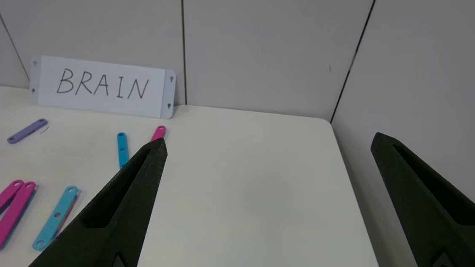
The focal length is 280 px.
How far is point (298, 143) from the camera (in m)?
0.654
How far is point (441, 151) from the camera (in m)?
0.447
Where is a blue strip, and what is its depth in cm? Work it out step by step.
Pixel: (48, 233)
Edges: (38, 249), (76, 186)
Size in pixels = √((76 - 38)² + (249 - 186)²) = 74 px
Actual size ≈ 11.5 cm
Depth = focal length × actual size / size in pixels = 280 × 11.5 / 74 = 43.5 cm
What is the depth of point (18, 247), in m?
0.403
